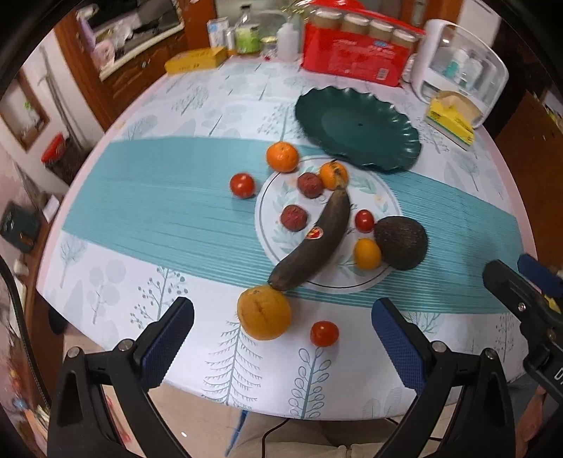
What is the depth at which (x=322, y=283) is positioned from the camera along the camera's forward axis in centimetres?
23.3

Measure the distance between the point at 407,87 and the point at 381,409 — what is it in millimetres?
763

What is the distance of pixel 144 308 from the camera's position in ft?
0.71

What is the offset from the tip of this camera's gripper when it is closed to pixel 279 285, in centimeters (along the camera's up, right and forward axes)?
(-0.8, 0.0, 6.2)

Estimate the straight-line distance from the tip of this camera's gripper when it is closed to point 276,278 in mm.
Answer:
63

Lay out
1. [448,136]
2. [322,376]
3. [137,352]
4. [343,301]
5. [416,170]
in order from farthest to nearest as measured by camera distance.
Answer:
[448,136] → [416,170] → [343,301] → [322,376] → [137,352]

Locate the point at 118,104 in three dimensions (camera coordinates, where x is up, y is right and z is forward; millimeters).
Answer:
(840, -1012, 863)

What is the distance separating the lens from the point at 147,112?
1.242ft

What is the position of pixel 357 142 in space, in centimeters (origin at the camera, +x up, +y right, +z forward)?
(16.0, 12.8, 31.7)

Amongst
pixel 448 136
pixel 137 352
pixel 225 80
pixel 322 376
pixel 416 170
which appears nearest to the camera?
pixel 137 352

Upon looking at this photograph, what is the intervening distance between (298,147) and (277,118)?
0.286 feet

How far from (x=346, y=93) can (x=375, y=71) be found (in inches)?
7.13

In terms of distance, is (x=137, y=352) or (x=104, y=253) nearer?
(x=137, y=352)

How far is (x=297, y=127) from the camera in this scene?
0.34 m

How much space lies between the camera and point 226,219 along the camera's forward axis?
26.3 cm

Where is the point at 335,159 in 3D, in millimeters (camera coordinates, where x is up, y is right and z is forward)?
(120, 83, 305)

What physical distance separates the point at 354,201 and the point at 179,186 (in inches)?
9.69

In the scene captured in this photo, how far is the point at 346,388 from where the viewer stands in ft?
0.61

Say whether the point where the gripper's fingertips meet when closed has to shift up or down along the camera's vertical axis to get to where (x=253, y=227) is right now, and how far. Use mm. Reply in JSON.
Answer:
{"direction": "up", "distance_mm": 48}

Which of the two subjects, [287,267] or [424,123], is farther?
[424,123]

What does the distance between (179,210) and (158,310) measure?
0.439ft

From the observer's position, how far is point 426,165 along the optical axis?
0.31 meters

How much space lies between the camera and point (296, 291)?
22.9 centimetres

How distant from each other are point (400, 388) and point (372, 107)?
1.587ft

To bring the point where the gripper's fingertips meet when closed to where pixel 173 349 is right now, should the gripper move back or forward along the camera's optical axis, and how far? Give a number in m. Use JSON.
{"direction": "back", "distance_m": 0.050}

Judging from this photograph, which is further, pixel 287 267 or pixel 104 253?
pixel 104 253

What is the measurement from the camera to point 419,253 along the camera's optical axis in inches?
7.80
